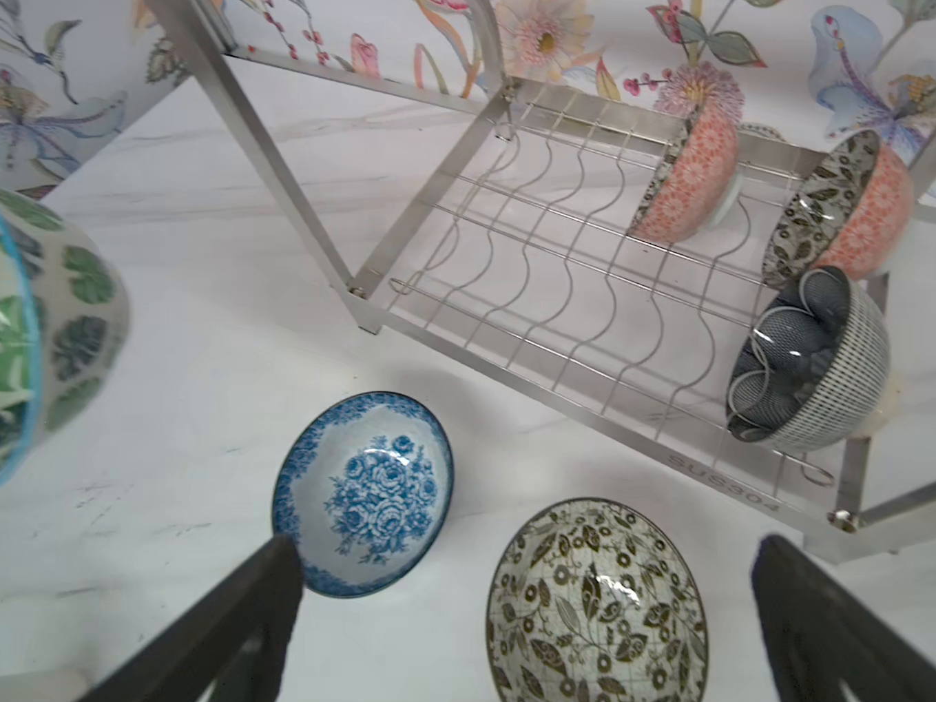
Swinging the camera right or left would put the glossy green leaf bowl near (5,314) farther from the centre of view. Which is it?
Right

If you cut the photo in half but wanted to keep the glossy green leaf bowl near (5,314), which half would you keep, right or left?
Left

